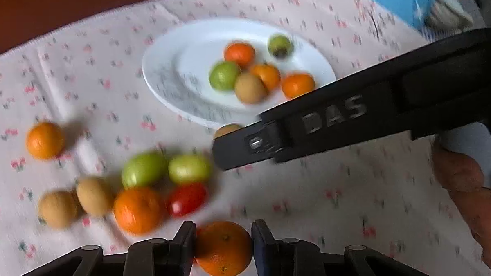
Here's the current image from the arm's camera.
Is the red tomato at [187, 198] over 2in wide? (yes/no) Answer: no
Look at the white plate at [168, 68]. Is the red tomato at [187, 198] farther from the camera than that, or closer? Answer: closer
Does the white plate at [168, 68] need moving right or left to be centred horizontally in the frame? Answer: right
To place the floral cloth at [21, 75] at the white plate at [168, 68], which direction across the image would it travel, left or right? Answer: right
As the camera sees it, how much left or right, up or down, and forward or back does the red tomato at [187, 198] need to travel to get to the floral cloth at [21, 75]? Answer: 8.4in left, 4.8in up and 3.5in forward
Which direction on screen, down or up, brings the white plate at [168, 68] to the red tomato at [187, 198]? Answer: down
